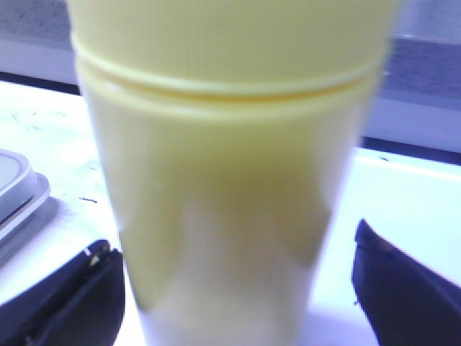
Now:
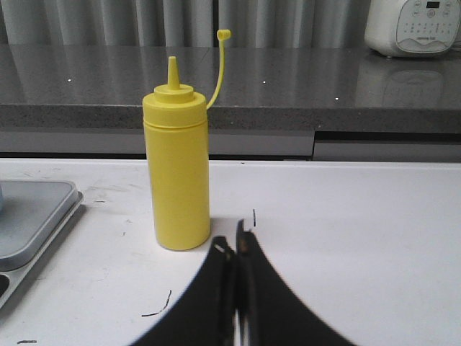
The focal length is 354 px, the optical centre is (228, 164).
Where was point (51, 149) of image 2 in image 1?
[66, 79]
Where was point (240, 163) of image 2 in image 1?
[379, 158]
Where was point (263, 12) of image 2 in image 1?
out of view
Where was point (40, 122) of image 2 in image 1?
[43, 31]
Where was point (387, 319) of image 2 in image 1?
out of view
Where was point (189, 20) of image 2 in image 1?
out of view
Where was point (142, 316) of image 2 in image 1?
out of view
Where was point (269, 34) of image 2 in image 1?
out of view
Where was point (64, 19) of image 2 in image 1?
out of view
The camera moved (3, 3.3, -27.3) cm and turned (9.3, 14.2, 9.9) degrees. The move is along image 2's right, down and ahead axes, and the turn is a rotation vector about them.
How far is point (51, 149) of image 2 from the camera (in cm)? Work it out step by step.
Match in image 1: (66, 79)
Lens distortion: small
Without the rotation = (66, 79) rotated by (-9.3, -14.2, -9.9) degrees = (-61, 170)
Shift in x = -61 - 51 = -112 px
Pixels from centre = -61 - 228 = -289 px
Depth = (focal length × move right - pixels from centre × move ahead) / shift = (354 × 3 - (-289) × (-27.3)) / (-112) = (1062 - 7889.7) / (-112) = -6827.7 / (-112) = 61.0 cm
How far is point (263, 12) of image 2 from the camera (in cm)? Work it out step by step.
Match in image 1: out of view, so can't triangulate
Estimated depth ≈ 107.7 cm
